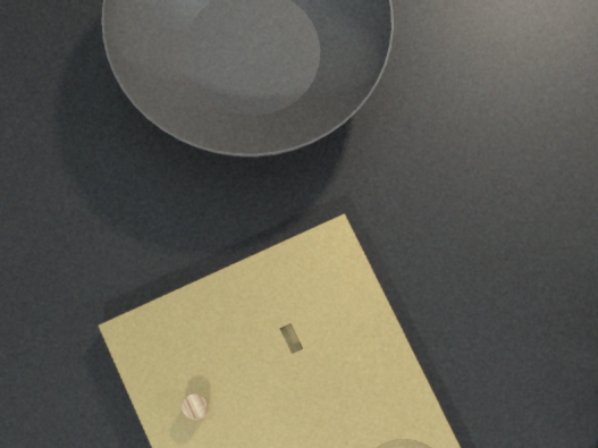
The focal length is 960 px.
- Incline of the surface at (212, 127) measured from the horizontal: 41 deg
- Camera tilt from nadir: 15 deg
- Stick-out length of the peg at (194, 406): 1.2 centimeters
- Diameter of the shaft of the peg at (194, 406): 1.3 centimeters
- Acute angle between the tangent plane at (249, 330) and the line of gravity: 90 deg
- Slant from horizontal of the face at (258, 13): 0 deg
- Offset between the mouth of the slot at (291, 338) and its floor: 0.7 centimeters
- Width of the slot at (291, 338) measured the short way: 0.7 centimeters
